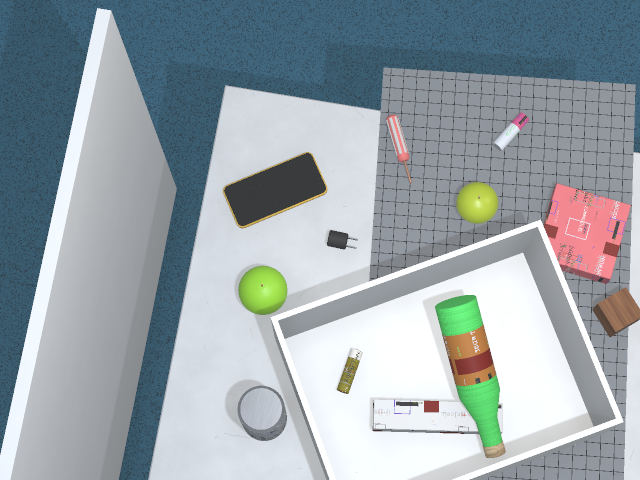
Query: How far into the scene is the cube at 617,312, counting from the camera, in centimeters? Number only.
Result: 228
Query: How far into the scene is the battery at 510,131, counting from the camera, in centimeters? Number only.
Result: 237
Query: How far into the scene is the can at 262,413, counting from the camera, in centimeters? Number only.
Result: 217
